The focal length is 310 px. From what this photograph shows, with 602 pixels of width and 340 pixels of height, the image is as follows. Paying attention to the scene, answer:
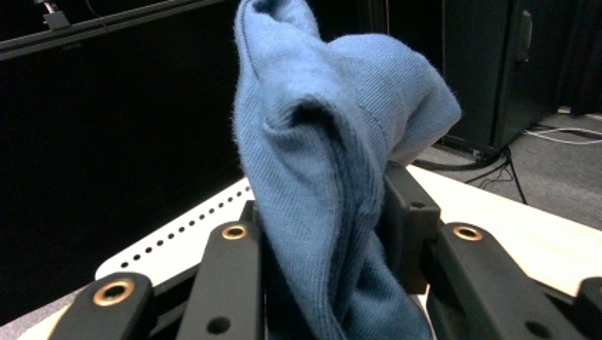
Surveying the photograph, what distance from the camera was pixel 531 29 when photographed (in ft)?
4.094

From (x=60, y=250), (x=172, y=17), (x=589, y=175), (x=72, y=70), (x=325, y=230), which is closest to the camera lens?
(x=325, y=230)

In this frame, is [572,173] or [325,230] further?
[572,173]

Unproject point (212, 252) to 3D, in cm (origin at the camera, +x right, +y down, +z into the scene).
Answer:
(-1.9, 1.8, 6.7)

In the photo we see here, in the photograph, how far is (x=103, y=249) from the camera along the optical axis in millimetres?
1136

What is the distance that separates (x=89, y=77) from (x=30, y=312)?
850 millimetres

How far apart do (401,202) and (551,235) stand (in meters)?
0.403

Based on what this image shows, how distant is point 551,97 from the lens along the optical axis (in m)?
1.747

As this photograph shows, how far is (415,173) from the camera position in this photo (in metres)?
0.520

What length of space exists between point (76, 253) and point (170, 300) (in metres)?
1.301

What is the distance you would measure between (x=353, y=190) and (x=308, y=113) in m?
0.020

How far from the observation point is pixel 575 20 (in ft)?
5.104

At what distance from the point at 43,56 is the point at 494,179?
1792 millimetres

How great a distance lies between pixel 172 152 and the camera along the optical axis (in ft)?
3.713

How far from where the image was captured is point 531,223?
1.262 feet

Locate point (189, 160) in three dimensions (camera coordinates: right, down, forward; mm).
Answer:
(-424, -35, 1182)

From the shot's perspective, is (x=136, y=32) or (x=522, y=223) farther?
(x=136, y=32)

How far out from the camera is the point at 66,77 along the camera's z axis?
86.7cm

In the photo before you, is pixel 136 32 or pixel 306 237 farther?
pixel 136 32

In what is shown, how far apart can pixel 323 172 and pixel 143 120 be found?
3.659 feet

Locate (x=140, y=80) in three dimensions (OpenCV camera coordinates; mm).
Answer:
(-506, -282, 977)

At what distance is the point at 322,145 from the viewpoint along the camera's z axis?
65mm

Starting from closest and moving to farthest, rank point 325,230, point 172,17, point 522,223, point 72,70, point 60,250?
point 325,230
point 522,223
point 72,70
point 172,17
point 60,250
